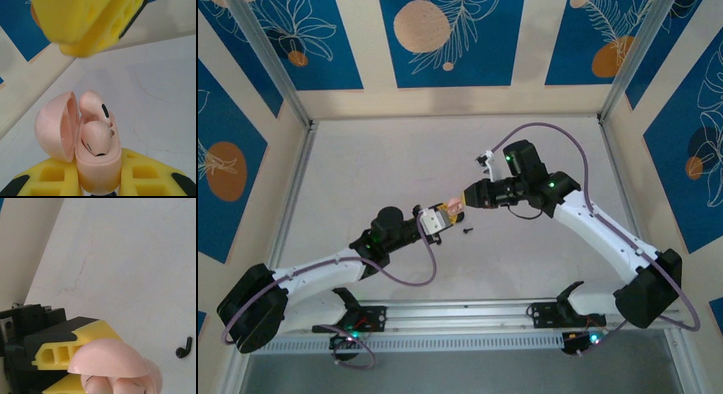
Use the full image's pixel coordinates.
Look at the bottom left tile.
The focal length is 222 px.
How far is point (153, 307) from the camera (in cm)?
35.1
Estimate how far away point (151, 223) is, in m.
0.376
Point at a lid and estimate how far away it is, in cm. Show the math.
Pixel: (109, 358)
Opposite edges: (74, 354), (145, 361)
Size in pixels = sqrt((145 - 74)^2 + (361 - 354)^2) = 71 px
Physical size ≈ 4.6 cm
Distance from the camera = focal length * physical size / size in pixels = 222 * 4.6 / 71 = 14.4 cm
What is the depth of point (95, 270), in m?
0.466
